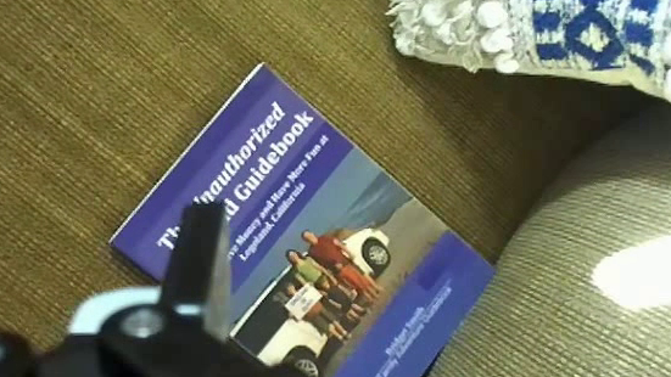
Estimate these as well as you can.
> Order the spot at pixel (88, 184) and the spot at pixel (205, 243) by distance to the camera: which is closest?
The spot at pixel (205, 243).
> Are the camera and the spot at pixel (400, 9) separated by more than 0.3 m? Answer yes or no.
Yes.
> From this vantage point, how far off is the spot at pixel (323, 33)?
0.616 m.
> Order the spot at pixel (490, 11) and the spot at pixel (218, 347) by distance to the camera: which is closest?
The spot at pixel (218, 347).
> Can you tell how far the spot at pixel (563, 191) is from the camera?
0.628 m.
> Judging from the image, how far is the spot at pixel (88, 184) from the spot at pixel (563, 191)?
0.322 m.
